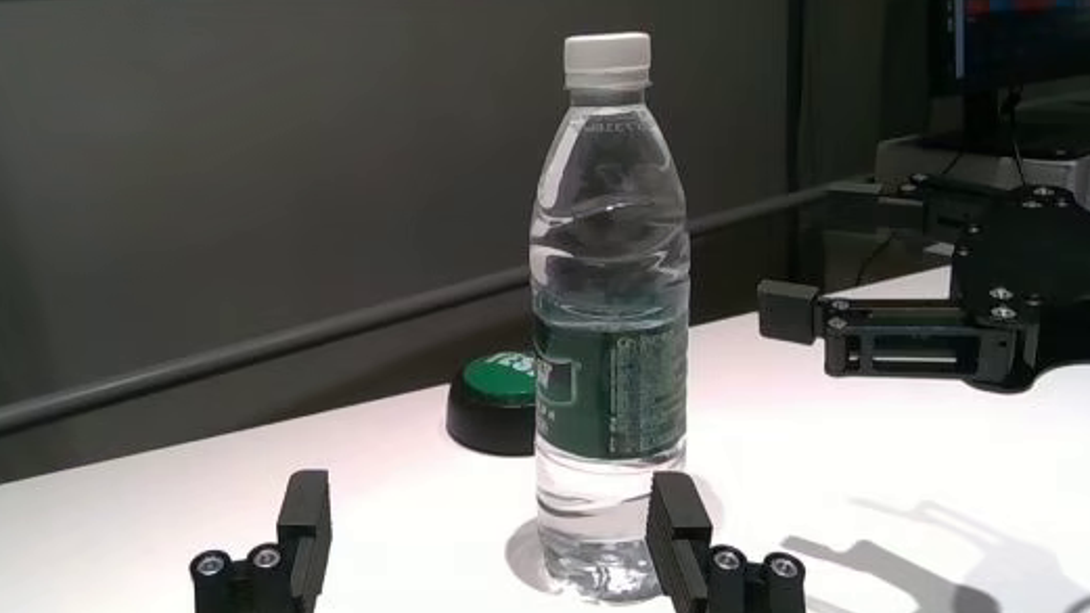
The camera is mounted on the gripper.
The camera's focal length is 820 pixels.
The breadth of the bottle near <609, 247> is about 5.8 centimeters.
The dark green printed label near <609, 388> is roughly 5.6 centimeters across.
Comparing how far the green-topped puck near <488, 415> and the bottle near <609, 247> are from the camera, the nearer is the bottle.
